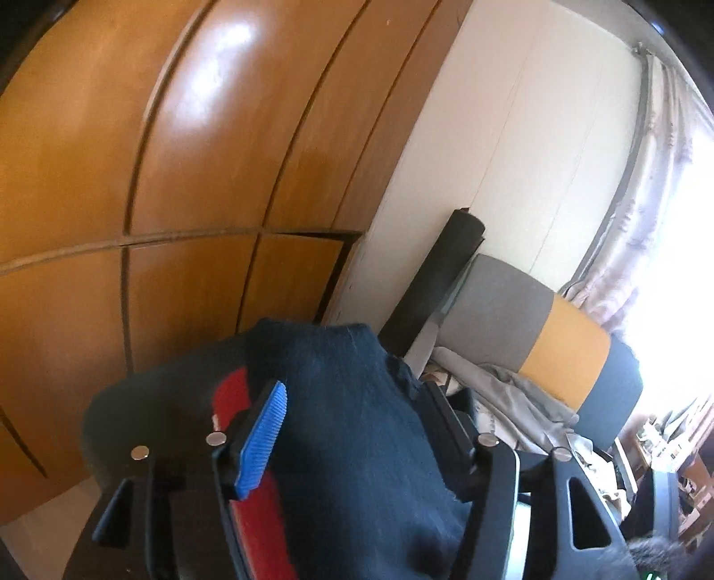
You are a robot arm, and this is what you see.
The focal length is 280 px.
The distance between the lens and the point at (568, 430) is 30.9 in.
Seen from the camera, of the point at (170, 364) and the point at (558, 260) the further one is the point at (558, 260).
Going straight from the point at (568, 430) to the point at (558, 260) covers 29.9 in.
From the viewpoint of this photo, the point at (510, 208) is 41.7 in away.
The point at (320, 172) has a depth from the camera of 31.7 in.
